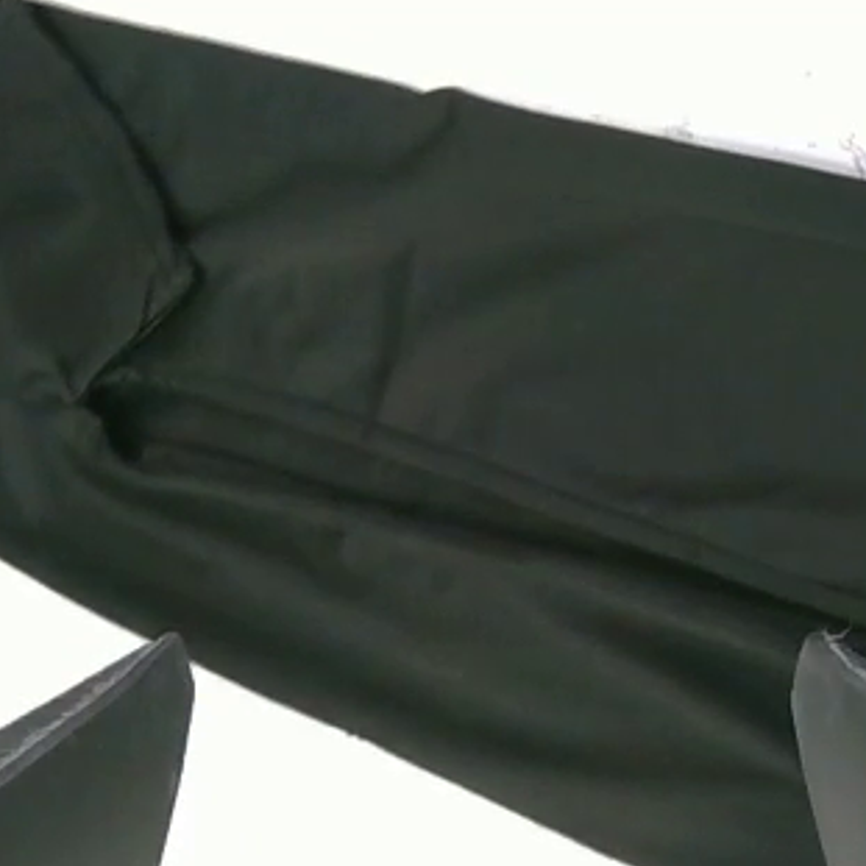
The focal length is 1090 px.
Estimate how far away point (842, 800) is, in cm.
13.1
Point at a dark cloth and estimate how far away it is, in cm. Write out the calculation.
Position in the image: (497, 424)
Edge pixels: (454, 780), (601, 128)
Span in pixels = √((601 − 454)² + (780 − 128)²) = 668 px
Physical span ≈ 21.4 cm
Distance = focal length × physical span / span in pixels = 1090 × 21.4 / 668 = 34.9 cm
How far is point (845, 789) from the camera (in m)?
0.129
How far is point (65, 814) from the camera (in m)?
0.108
